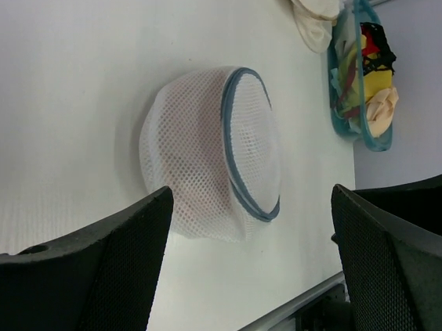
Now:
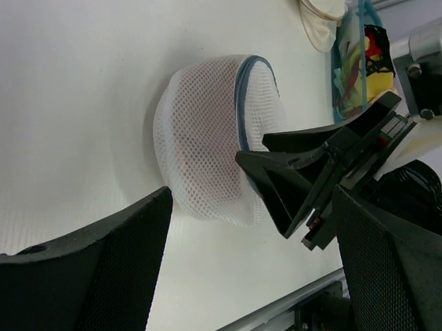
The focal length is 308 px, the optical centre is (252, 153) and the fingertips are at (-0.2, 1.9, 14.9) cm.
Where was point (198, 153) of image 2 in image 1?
[186, 172]
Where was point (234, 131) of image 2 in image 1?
[222, 147]
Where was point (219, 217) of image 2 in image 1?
[209, 235]
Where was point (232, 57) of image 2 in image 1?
[219, 69]
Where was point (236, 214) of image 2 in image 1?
[227, 230]
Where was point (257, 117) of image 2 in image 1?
[244, 132]
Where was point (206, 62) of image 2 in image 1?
[193, 77]
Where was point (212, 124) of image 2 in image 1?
[200, 140]
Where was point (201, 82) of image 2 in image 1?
[187, 98]
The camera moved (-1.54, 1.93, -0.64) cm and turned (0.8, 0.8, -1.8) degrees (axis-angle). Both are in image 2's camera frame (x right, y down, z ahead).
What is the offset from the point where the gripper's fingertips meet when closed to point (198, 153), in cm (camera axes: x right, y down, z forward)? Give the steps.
Match in image 1: (186, 172)
Lens distortion: small
Without the rotation = (186, 172) rotated by (-0.8, -0.8, 1.8) degrees = (181, 174)
Shift in y = 174 - 153 = 21 px
Pixels from centre = 174 - 153 = 21 px
Depth = (focal length · move down - pixels from centre · move ahead) / shift = (308 · 1.93 - 21 · (-0.64)) / 21 = (594.44 - (-13.44)) / 21 = 607.88 / 21 = 28.9 cm
Right of the camera = (x - centre x) · depth / focal length = (198 - 252) · 28.9 / 308 = -5.1 cm
Down from the camera = (y - centre y) · depth / focal length = (153 - 153) · 28.9 / 308 = 0.0 cm
Offset = (right, down, depth) - fingertips = (-5.1, 0.0, 28.9) - (-0.2, 1.9, 14.9) = (-4.9, -1.9, 14.0) cm
Is that point where the fingertips would close? no
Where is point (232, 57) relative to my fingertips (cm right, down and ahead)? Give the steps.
Match in image 1: (219, 69)
Lens distortion: small
Without the rotation = (219, 69) rotated by (-0.8, -0.8, 1.8) degrees = (217, 72)
Shift in x = 217 - 232 = -15 px
Pixels from centre = 217 - 252 = -35 px
Depth = (focal length · move right - pixels from centre · move ahead) / shift = (308 · (-1.54) - (-35) · (-0.64)) / (-15) = (-474.32 - 22.4) / (-15) = -496.72 / (-15) = 33.1 cm
Right of the camera = (x - centre x) · depth / focal length = (232 - 252) · 33.1 / 308 = -2.1 cm
Down from the camera = (y - centre y) · depth / focal length = (57 - 153) · 33.1 / 308 = -10.3 cm
Offset = (right, down, depth) - fingertips = (-2.1, -10.3, 33.1) - (-0.2, 1.9, 14.9) = (-1.9, -12.2, 18.2) cm
Is that point where the fingertips would close? no
